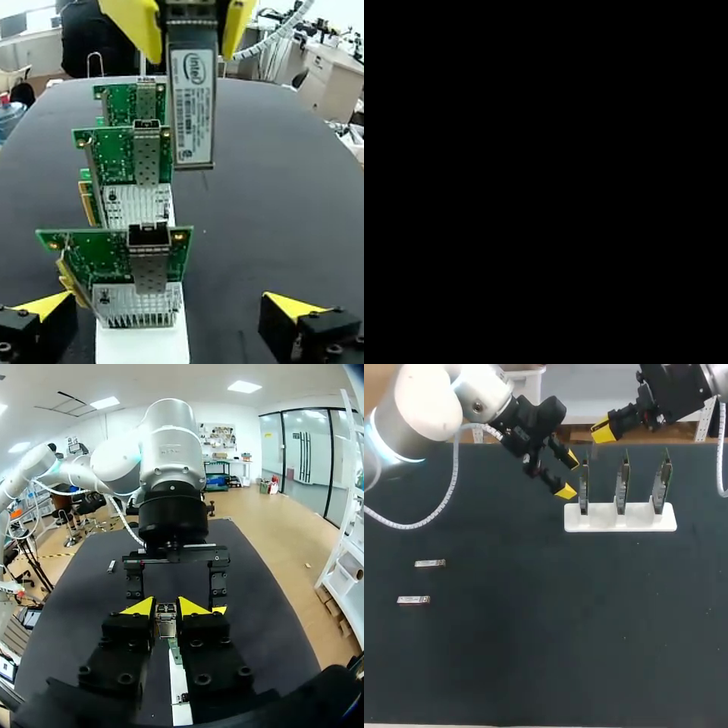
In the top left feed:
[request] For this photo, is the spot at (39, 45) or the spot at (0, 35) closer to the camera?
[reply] the spot at (0, 35)
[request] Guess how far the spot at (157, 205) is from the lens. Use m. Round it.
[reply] 0.19 meters
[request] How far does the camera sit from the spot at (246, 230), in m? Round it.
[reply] 0.29 meters
